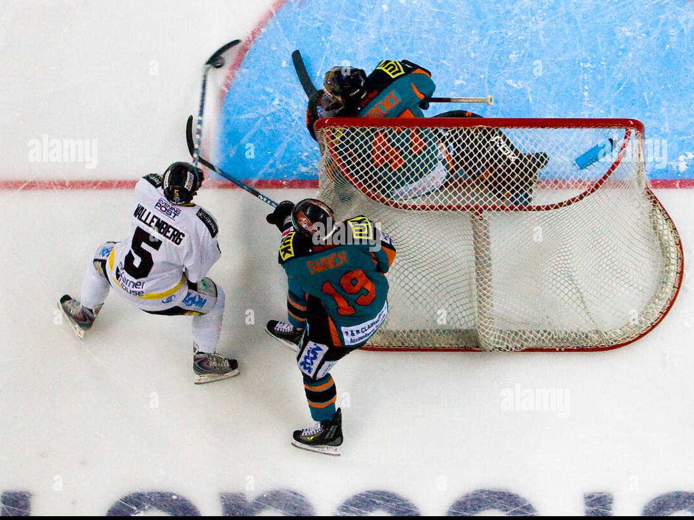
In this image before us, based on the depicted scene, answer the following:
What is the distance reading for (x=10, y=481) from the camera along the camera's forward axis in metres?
6.80

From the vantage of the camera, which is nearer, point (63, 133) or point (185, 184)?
point (185, 184)

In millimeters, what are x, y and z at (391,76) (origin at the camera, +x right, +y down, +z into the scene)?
(208, -856, 6265)

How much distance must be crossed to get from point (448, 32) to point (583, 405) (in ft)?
7.18

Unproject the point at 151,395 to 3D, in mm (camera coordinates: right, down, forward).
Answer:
(-1001, 694, 6900)

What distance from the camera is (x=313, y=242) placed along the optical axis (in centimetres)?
538

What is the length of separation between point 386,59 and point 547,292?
1.54 metres

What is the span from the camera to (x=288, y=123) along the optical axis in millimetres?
7292

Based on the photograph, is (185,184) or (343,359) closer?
(185,184)

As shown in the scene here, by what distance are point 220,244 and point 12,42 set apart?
1733mm

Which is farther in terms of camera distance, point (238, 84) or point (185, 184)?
point (238, 84)

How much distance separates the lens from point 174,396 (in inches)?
271

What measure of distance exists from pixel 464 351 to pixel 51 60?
285 centimetres

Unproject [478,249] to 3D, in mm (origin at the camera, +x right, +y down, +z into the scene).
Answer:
(641, -52, 6582)

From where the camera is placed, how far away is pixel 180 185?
565 centimetres

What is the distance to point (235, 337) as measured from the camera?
705 centimetres

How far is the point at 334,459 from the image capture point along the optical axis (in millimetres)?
6746

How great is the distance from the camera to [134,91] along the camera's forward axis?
294 inches

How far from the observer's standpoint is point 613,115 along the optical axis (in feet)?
23.7

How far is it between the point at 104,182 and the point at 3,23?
1.18m

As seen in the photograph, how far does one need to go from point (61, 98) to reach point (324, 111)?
183 cm
